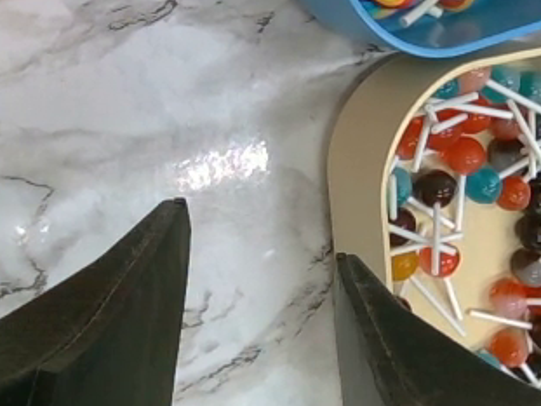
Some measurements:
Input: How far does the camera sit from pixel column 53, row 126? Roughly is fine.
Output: Depth: 8 inches.
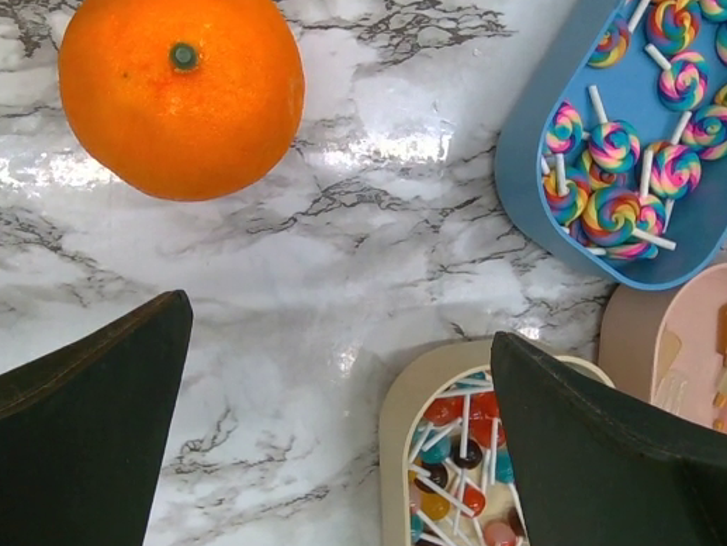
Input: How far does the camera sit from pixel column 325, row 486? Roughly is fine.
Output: Depth: 10 inches.
